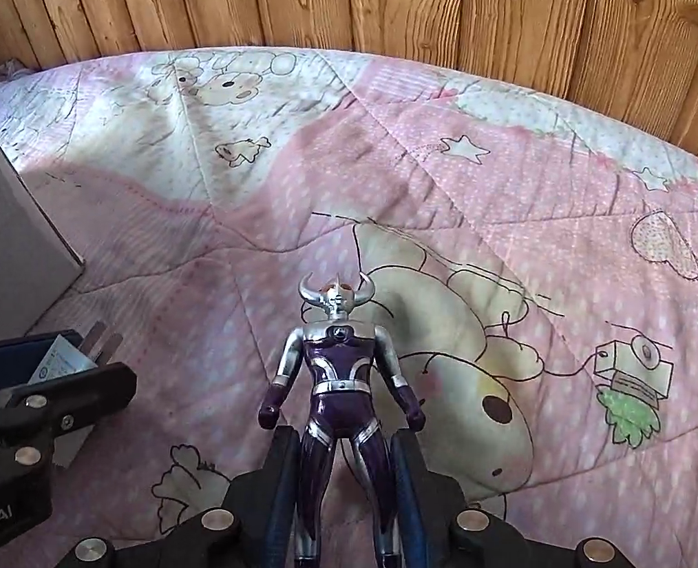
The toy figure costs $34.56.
Could you estimate how far point (438, 75) is from the camera? Roughly is fine.
Answer:
254 millimeters
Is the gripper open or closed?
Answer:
The gripper is open around the toy figure's legs.
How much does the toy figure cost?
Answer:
The toy figure costs $34.56.
How far away from the viewer does the pink quilt near (585, 291) sit? Roughly is fine.
Answer:
150 millimeters
Please report the distance between the lens and point (489, 143). Roughly is fine.
Answer:
210 millimeters
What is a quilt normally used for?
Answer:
Keeping warm in bed
State how much farther from the camera point (672, 300) is than point (411, 528). Roughly is fine.
Answer:
70 millimeters
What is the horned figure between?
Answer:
The horned figure is between the two gripper fingers.
